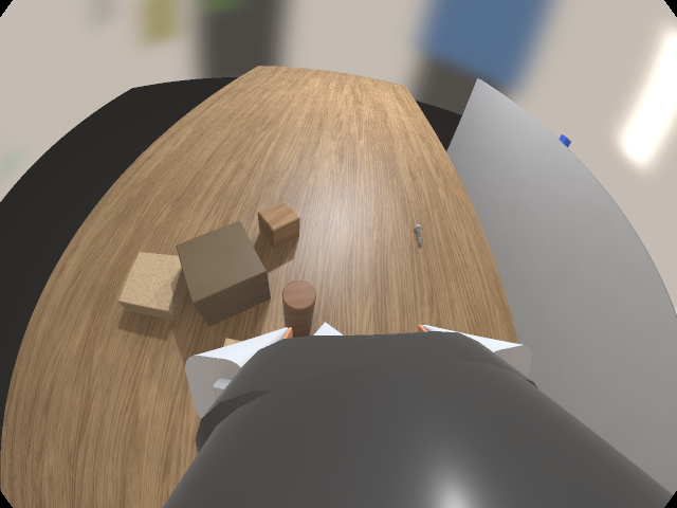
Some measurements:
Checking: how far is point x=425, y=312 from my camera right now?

Maybe 0.245 metres.

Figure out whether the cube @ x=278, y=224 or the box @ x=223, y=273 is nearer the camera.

The box is nearer the lens.

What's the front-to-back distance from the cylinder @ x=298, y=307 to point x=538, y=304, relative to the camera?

I'd say 0.315 metres.

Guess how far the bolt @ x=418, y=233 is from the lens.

Roughly 0.306 metres from the viewpoint.

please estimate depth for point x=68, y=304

I'd say 0.171 metres.

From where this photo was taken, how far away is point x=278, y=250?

0.265 metres.

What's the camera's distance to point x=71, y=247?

Maybe 0.212 metres.

